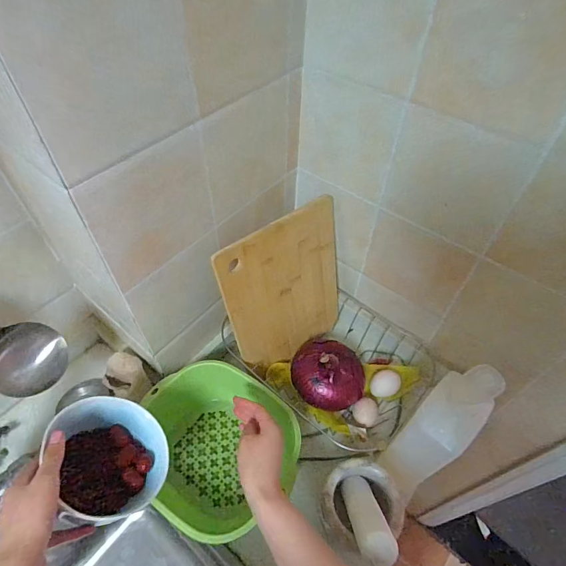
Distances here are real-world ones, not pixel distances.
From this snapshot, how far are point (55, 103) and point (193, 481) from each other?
20.08 inches

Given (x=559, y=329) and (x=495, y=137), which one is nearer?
(x=495, y=137)

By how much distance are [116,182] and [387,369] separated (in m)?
0.51

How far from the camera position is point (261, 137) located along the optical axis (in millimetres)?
503

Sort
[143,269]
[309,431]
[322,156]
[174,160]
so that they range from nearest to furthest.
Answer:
[174,160], [143,269], [322,156], [309,431]

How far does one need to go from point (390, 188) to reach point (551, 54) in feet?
0.71

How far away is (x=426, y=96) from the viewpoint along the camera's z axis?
1.341ft

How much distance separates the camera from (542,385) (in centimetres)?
57.3

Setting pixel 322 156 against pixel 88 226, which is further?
pixel 322 156

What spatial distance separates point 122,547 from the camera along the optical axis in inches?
26.97

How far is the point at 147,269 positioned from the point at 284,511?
30.2cm

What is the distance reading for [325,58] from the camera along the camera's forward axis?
18.51 inches

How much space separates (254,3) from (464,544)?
1.46 m

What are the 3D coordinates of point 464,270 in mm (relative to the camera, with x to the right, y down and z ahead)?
(249, -17, 526)

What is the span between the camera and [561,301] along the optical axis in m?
0.48

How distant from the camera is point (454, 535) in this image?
1.20 m

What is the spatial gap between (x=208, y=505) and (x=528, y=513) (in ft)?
3.48

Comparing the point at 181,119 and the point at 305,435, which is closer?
the point at 181,119

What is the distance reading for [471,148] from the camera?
413 millimetres

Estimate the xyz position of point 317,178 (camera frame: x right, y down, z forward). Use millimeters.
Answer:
(53, -161, 592)

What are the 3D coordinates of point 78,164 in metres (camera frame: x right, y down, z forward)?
(-0.174, -0.100, 0.326)

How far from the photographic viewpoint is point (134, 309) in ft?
1.55

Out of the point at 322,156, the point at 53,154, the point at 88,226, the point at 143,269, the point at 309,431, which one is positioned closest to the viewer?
the point at 53,154
